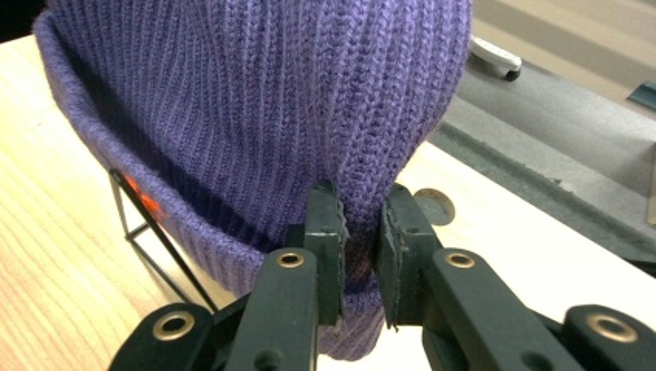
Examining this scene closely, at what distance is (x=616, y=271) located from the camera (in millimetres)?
349

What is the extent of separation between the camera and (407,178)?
38.8 cm

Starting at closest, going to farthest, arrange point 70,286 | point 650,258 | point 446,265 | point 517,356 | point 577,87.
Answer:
point 517,356
point 446,265
point 70,286
point 650,258
point 577,87

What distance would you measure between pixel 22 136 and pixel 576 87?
6.754 feet

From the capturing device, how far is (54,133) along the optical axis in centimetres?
35.9

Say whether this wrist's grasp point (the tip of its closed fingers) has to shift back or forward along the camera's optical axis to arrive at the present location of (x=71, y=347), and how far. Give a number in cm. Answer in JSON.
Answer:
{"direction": "forward", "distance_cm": 13.2}

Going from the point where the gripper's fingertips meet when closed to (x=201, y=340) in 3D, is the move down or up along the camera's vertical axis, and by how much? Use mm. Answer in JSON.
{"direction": "down", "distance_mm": 18}

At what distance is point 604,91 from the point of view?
3.447 feet

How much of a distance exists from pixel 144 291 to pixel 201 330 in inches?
10.34

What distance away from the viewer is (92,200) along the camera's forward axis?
318 mm

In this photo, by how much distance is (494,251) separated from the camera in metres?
0.342

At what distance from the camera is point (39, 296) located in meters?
0.262

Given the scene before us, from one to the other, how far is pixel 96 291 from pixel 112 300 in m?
0.016

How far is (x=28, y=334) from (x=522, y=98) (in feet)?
5.814

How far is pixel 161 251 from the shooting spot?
0.296 meters

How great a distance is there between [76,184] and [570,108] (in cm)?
184.4

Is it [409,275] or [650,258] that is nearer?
[409,275]

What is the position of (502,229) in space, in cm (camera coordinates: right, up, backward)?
(18.8, -4.8, -36.1)

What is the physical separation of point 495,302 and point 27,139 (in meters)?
0.455

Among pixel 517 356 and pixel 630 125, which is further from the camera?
pixel 630 125

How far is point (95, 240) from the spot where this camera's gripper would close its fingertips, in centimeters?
28.4

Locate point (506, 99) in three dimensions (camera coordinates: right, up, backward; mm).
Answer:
(809, 386, -1510)

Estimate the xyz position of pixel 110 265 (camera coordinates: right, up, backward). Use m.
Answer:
(-0.184, -0.068, -0.283)

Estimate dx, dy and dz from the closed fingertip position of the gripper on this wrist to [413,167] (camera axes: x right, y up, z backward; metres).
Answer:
(0.093, 0.027, -0.286)

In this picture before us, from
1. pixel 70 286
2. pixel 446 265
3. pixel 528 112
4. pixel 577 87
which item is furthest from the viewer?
pixel 577 87

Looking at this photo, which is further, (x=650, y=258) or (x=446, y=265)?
(x=650, y=258)

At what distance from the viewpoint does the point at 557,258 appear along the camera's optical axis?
34.7 centimetres
